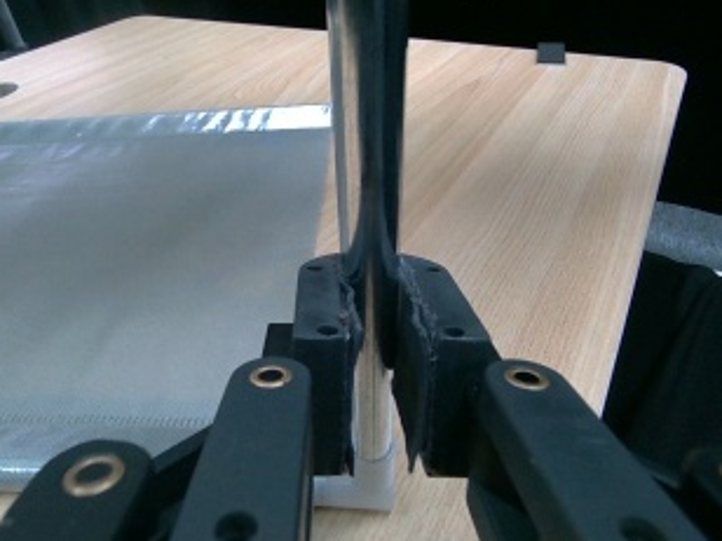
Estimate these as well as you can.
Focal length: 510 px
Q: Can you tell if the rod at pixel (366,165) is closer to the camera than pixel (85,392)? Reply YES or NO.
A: YES
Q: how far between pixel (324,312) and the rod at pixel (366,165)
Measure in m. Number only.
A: 0.025
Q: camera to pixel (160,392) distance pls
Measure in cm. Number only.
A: 17.3
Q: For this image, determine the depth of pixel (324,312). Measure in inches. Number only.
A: 3.4
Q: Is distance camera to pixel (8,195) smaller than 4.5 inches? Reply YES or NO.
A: NO
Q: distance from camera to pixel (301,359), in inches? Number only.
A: 3.1
